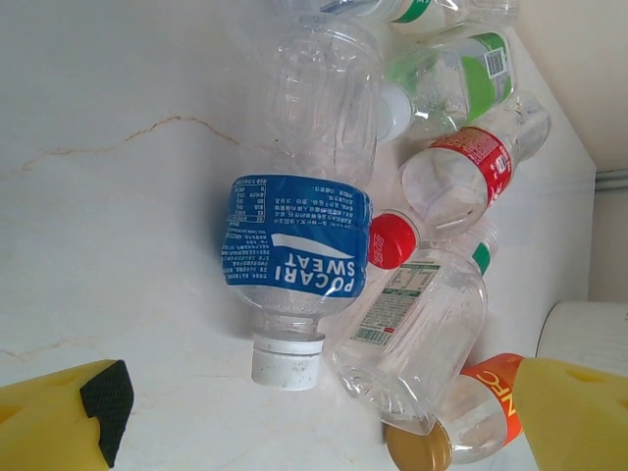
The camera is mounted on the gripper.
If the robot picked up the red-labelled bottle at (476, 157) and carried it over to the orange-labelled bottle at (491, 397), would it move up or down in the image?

down

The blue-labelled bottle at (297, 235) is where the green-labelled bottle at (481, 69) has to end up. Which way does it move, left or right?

left

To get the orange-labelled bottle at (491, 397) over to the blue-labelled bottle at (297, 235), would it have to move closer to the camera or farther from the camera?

closer

